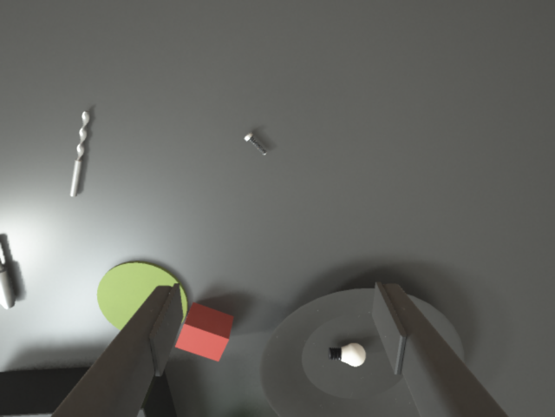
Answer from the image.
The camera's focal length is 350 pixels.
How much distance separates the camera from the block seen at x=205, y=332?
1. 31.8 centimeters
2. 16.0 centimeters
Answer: 1. 31.8 centimeters
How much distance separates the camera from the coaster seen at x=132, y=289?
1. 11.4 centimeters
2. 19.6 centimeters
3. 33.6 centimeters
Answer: 3. 33.6 centimeters
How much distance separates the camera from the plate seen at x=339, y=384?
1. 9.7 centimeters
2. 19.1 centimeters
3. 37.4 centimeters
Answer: 3. 37.4 centimeters
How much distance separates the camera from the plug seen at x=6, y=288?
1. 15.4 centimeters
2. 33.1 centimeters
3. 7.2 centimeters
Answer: 2. 33.1 centimeters
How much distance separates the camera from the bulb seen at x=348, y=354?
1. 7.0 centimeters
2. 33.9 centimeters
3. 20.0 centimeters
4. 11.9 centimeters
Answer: 2. 33.9 centimeters
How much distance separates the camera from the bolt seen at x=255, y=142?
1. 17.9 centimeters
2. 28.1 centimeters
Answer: 2. 28.1 centimeters
